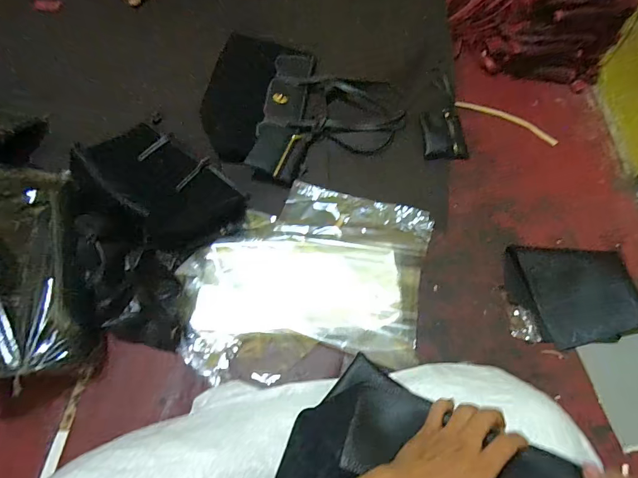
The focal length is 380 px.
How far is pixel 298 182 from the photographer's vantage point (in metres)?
0.836

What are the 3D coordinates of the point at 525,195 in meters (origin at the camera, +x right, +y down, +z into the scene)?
(0.459, -0.097, 0.811)

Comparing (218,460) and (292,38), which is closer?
(218,460)

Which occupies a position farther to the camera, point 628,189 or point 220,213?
point 628,189

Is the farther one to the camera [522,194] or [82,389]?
[522,194]

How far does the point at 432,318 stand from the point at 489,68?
790mm

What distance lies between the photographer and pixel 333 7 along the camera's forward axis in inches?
35.90

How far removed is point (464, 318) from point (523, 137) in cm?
52.7

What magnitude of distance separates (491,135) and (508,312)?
46.5cm

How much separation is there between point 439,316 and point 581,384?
0.260m

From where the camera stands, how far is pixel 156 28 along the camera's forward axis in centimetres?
82.7

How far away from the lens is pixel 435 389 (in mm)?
453

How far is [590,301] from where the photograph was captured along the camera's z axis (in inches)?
26.51

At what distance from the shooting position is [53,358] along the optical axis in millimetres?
612

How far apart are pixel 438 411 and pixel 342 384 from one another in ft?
0.391

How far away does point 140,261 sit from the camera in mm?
690

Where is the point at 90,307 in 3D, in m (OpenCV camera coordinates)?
(-0.374, 0.113, 0.646)

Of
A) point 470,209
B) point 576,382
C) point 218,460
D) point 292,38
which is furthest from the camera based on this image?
point 292,38

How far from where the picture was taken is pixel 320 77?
0.968m

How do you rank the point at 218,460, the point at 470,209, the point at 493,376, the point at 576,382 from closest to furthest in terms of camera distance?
the point at 218,460
the point at 493,376
the point at 576,382
the point at 470,209

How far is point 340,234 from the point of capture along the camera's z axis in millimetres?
781

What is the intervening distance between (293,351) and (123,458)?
0.948ft

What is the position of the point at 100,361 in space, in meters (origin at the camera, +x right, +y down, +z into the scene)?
(-0.364, 0.206, 0.658)
